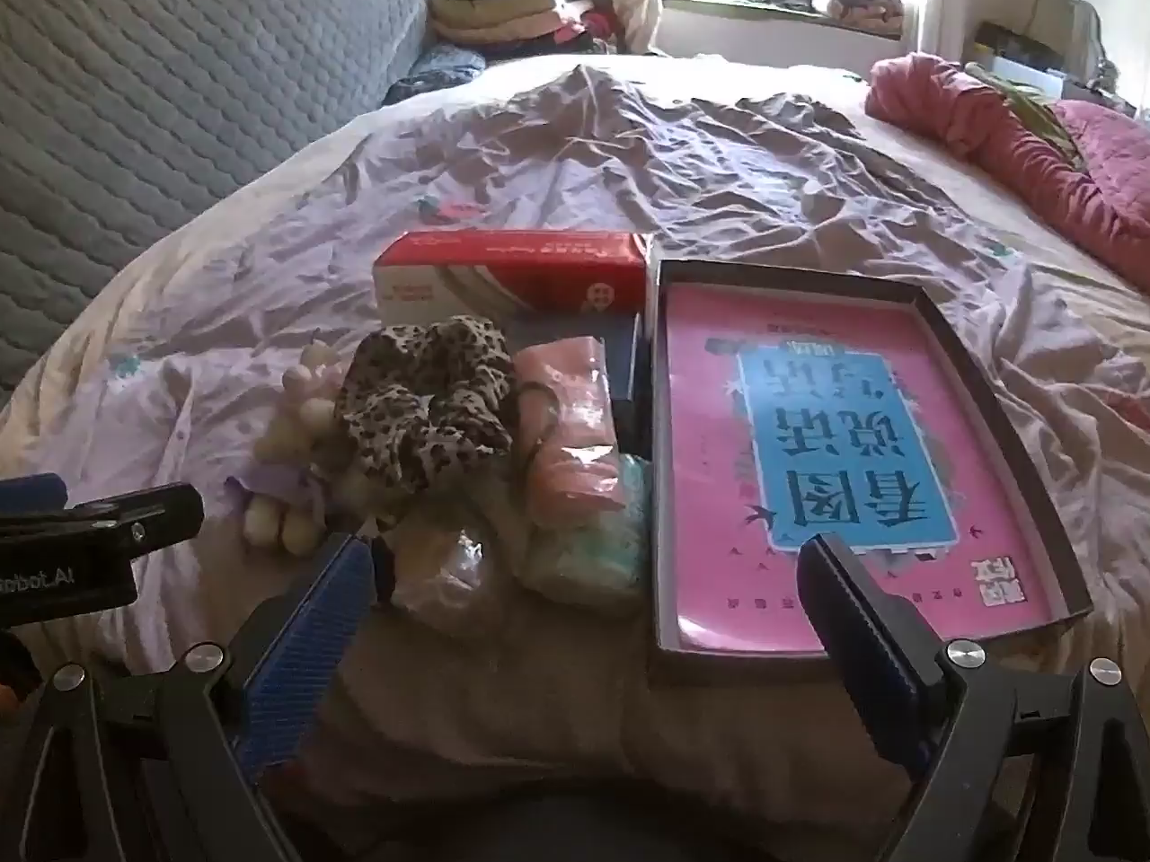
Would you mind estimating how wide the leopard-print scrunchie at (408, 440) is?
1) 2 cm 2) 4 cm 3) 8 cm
3
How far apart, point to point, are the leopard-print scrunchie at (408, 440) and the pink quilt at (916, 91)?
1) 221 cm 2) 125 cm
2
